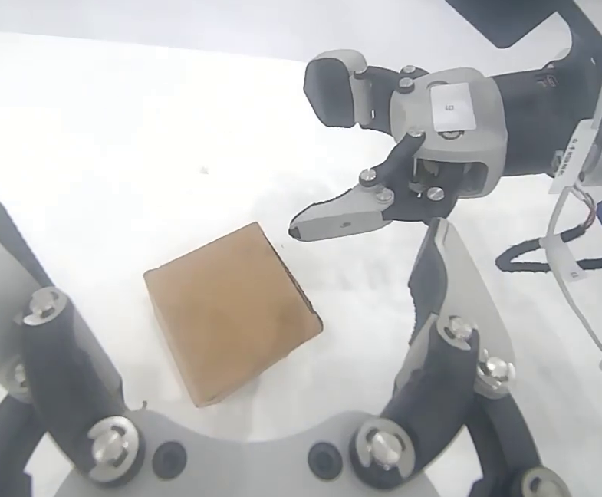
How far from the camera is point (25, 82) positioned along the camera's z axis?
32.7cm

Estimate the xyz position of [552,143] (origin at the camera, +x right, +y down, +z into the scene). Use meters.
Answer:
(0.124, -0.052, 0.189)

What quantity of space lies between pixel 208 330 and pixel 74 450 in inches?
5.80

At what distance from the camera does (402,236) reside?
0.381 m

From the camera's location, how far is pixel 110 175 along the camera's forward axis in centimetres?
31.5

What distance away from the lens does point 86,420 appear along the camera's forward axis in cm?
6.5

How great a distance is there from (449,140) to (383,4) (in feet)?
7.086

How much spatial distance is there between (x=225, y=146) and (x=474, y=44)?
83.19 inches

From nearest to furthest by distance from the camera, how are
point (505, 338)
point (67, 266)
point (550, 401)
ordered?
1. point (505, 338)
2. point (67, 266)
3. point (550, 401)

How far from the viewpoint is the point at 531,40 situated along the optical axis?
2.111m

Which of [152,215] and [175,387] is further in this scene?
[152,215]

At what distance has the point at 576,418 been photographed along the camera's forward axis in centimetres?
35.2

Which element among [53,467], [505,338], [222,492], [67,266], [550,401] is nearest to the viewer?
[222,492]

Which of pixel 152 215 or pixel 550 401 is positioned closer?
pixel 152 215

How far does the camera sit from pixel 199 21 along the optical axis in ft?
4.793

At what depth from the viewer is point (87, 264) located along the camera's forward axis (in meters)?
0.278

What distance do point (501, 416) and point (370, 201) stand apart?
0.121 meters

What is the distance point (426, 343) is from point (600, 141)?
6.26 inches

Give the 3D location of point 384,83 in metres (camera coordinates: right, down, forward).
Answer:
(0.052, -0.102, 0.225)

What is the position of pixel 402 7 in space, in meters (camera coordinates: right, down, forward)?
(0.563, -1.313, 1.928)

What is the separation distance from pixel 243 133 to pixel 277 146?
0.128 feet

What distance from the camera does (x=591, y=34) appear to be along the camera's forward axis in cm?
15.7
